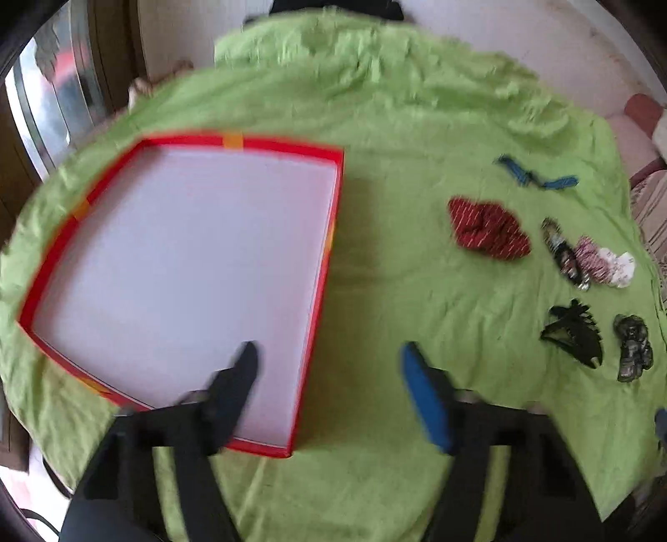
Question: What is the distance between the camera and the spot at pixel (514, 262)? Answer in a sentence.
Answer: Measured from the camera, the spot at pixel (514, 262) is 21.8cm away.

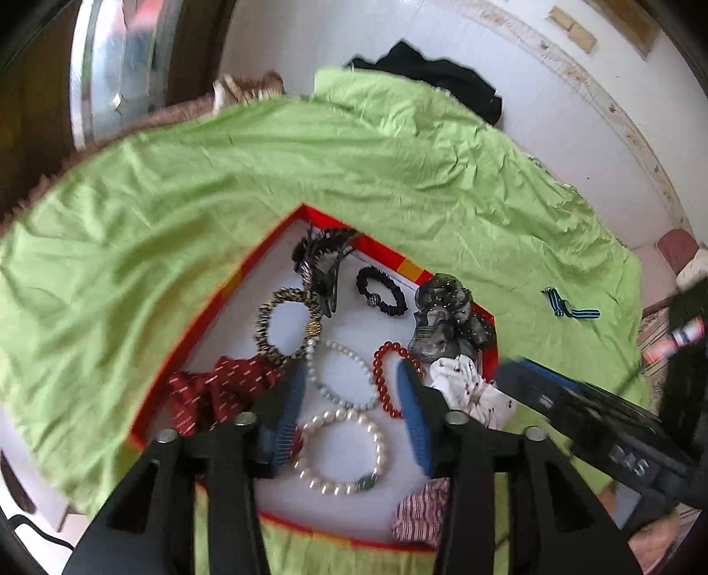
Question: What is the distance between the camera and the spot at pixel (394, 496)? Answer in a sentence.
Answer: Measured from the camera, the spot at pixel (394, 496) is 16.3cm away.

